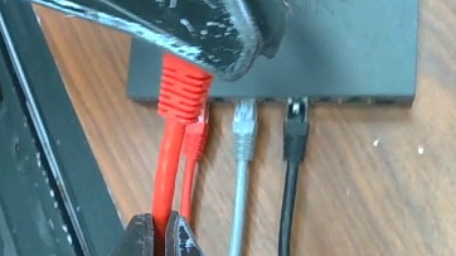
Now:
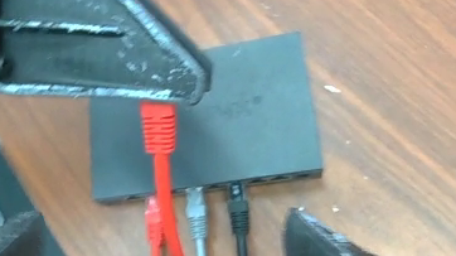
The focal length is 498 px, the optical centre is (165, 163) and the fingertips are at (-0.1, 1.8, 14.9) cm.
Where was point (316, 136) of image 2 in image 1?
[415, 54]
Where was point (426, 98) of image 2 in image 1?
out of view
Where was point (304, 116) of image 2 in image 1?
[403, 25]
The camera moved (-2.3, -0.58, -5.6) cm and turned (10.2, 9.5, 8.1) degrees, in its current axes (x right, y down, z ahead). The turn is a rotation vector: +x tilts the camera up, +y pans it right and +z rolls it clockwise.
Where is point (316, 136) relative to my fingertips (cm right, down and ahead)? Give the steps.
Same point in image 1: (415, 54)
Lens distortion: small, but there's too little parallax to triangulate reliably
Depth ≈ 31.9 cm
Right of the camera = (x - centre x) · depth / focal length = (316 - 165) · 31.9 / 498 = 9.7 cm
Down from the camera = (y - centre y) · depth / focal length = (136 - 163) · 31.9 / 498 = -1.7 cm
From the fingertips = (right, down, depth) - fingertips = (9.7, -1.7, 31.9) - (-0.1, 1.8, 14.9) = (9.8, -3.5, 17.0) cm
Between the fingers? no
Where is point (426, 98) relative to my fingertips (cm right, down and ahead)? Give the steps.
Same point in image 1: out of view, so can't triangulate
Depth ≈ 33.2 cm
Right of the camera ≈ 17.6 cm
Down from the camera ≈ -4.3 cm
From the fingertips = (right, down, depth) - fingertips = (17.6, -4.3, 33.2) - (-0.1, 1.8, 14.9) = (17.7, -6.1, 18.3) cm
Between the fingers? no
